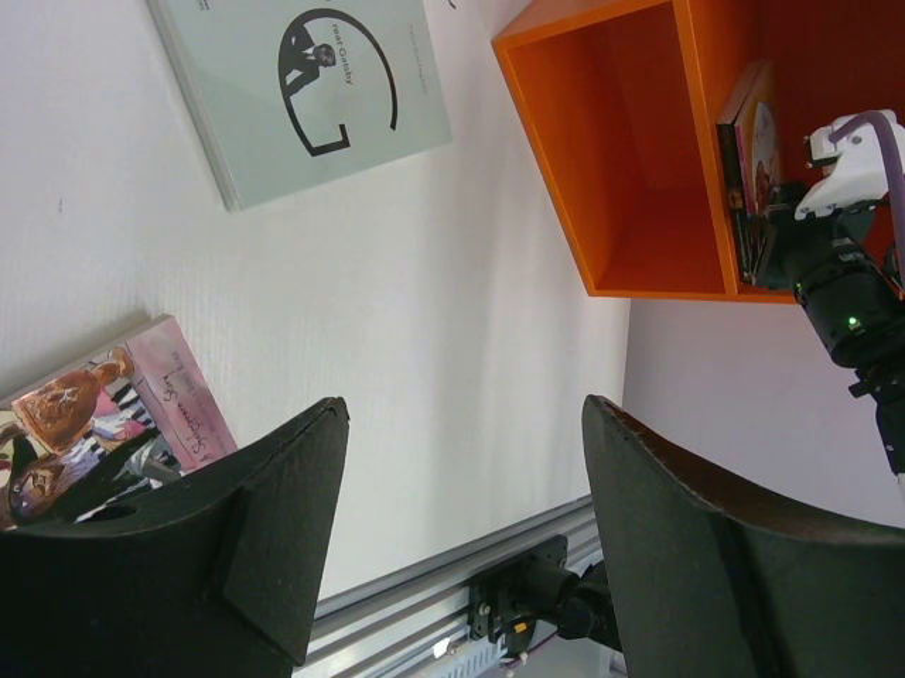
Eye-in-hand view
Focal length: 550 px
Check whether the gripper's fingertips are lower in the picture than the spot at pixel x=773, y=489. No.
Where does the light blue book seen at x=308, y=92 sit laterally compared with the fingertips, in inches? Close to 4.2 in left.
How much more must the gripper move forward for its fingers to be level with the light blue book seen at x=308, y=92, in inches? Still 11.3 in.
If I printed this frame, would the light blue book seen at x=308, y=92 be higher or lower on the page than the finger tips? The light blue book seen at x=308, y=92 is higher in the frame.
